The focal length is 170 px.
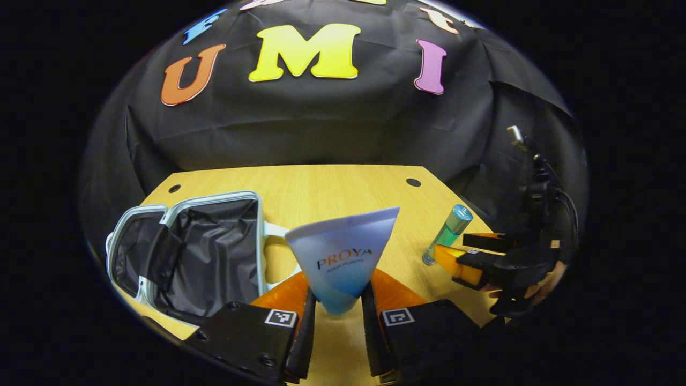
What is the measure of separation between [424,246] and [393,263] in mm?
87

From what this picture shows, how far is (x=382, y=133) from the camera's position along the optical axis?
558 millimetres

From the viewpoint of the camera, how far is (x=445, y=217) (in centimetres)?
39.4

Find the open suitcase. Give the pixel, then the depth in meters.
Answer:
(203,252), 0.228 meters

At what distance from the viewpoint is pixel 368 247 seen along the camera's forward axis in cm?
8.0

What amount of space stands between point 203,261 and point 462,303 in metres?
0.47

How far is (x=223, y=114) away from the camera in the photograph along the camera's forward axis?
0.41 meters

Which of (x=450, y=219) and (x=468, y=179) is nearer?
(x=450, y=219)

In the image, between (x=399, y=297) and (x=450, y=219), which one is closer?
(x=399, y=297)

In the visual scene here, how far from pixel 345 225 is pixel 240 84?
0.60 m

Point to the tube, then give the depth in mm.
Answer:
(343, 257), 78 mm

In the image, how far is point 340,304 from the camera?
0.10 m

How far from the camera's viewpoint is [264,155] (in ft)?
1.75

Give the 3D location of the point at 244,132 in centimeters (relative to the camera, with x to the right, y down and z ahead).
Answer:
(-32.5, -24.5, 46.6)

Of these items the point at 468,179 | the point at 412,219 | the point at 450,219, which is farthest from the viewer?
the point at 468,179

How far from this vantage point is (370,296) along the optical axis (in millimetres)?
90

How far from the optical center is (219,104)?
14.98 inches

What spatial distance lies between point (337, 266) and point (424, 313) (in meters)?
0.05

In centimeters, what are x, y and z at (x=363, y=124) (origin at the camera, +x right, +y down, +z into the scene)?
(7.3, -27.6, 52.6)
